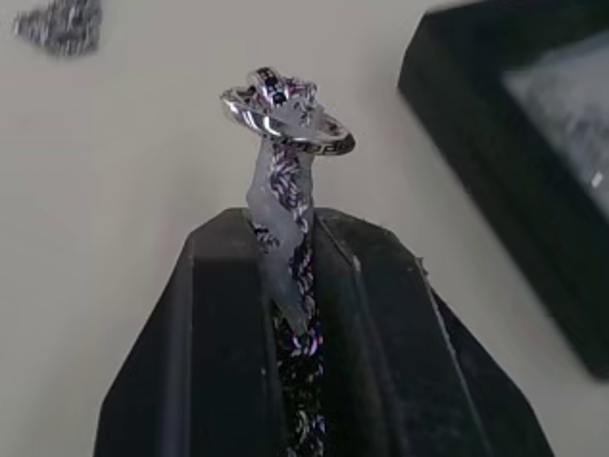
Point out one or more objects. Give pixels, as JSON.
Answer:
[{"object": "silver chain", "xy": [287, 114]}]

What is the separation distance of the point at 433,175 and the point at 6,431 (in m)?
0.09

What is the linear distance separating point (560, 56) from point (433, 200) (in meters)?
0.05

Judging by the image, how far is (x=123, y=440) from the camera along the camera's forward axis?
0.06m

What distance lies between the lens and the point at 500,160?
0.446ft

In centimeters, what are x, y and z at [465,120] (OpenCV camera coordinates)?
(2.9, -2.0, 14.0)

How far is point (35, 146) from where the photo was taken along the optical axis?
0.446ft

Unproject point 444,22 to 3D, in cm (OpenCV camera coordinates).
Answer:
(2.6, -3.9, 14.3)

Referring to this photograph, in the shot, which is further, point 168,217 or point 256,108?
point 168,217

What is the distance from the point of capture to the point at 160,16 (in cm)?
16.2

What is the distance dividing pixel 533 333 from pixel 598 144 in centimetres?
4.5

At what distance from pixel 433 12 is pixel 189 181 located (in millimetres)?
56

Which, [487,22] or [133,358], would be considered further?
[487,22]

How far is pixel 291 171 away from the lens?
9.5cm

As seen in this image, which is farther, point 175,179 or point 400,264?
point 175,179

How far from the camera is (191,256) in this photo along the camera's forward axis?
0.252 feet

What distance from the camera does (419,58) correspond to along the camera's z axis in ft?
0.48

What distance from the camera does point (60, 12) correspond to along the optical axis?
15.5 cm
